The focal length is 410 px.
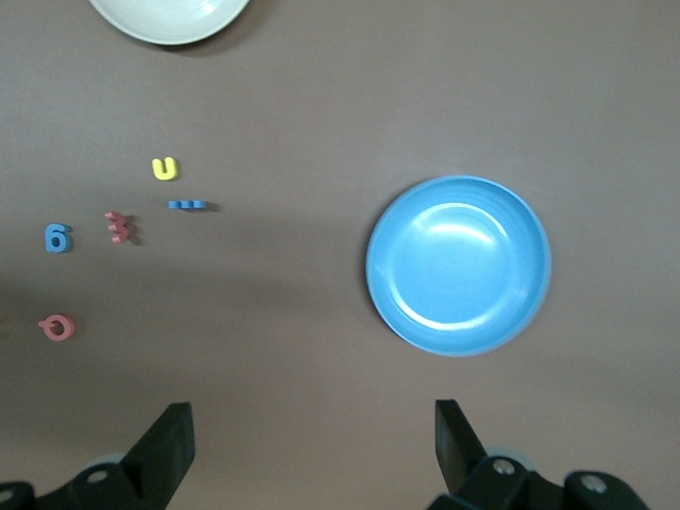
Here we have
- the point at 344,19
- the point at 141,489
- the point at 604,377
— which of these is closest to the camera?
the point at 141,489

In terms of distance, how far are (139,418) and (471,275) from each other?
0.432 metres

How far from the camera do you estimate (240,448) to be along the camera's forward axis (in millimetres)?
500

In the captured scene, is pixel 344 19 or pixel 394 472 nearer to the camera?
pixel 344 19

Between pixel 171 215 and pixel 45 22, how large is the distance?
0.245m

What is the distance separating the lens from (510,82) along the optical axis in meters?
0.443

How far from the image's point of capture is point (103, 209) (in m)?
0.470

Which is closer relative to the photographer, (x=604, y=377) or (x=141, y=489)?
(x=141, y=489)

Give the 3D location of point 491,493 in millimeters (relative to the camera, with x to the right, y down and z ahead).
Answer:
(34, 55, 94)

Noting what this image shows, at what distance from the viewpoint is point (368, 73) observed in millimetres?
445

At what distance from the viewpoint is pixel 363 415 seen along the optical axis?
1.613 ft

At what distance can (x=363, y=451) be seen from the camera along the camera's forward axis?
0.496 m

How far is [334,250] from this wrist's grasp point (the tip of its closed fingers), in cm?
31.3

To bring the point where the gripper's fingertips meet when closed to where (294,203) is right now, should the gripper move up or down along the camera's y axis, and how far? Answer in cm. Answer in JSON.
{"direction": "up", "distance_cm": 12.0}

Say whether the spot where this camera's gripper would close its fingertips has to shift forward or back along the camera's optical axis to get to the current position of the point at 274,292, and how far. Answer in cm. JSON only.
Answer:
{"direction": "forward", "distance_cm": 31.3}

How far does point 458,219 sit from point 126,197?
37.7 cm

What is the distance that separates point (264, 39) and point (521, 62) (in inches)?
10.98

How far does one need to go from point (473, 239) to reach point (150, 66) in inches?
15.97

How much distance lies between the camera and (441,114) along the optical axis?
1.472ft

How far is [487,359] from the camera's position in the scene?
48.0cm

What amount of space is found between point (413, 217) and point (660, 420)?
15.05 inches

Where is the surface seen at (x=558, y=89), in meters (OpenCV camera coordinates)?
(0.235, -0.181, 0.442)

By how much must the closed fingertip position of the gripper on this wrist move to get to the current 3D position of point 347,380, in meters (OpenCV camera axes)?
(0.018, 0.088, 0.323)

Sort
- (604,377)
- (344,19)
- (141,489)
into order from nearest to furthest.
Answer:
1. (141,489)
2. (344,19)
3. (604,377)

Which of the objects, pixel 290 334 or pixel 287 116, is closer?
pixel 287 116

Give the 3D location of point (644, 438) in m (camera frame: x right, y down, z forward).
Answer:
(0.361, 0.217, 0.487)

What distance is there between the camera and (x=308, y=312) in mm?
479
